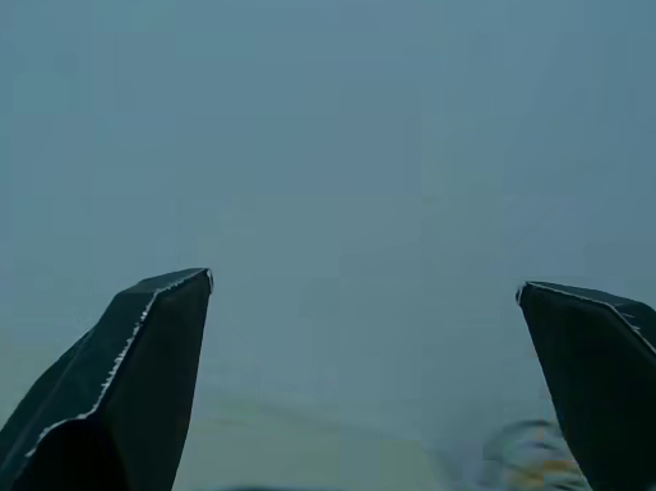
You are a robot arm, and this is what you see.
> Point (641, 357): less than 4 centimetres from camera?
nope
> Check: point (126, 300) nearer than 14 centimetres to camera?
yep
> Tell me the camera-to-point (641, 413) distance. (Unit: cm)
6.7
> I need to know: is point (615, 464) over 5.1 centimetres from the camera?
yep
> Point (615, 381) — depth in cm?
7.2
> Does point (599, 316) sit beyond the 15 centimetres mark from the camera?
nope
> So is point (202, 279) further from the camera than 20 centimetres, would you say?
nope
